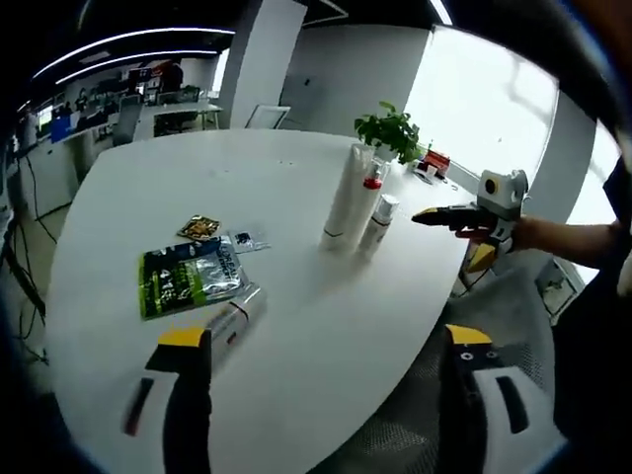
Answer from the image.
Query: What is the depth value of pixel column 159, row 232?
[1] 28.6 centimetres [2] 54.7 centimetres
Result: 1
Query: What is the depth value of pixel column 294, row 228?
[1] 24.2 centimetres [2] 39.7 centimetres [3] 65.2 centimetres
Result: 2
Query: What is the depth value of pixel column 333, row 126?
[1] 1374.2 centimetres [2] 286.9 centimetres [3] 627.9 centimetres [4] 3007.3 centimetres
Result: 2
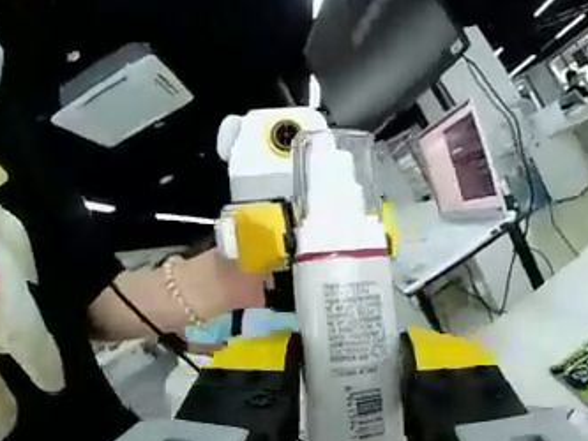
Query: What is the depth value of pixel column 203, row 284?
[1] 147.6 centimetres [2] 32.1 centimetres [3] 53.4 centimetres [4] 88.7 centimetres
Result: 2
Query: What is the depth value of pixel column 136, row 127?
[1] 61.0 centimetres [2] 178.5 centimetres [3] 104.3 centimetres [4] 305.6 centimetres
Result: 4
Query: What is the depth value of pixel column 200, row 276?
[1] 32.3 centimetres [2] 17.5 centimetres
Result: 1
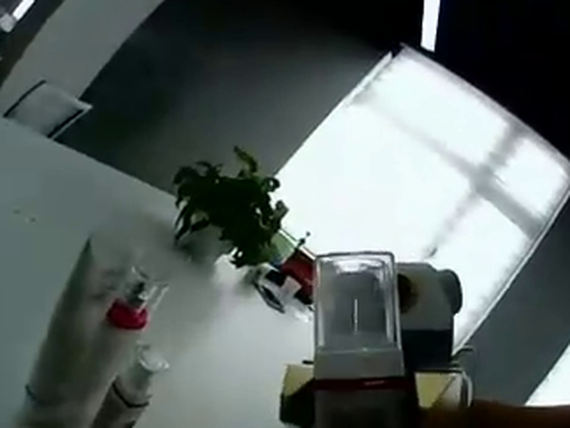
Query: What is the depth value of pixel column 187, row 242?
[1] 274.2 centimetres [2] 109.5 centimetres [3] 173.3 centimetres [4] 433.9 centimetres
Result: 2
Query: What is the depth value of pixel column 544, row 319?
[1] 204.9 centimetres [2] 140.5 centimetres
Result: 1
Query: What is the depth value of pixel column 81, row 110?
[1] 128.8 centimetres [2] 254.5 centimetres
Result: 1
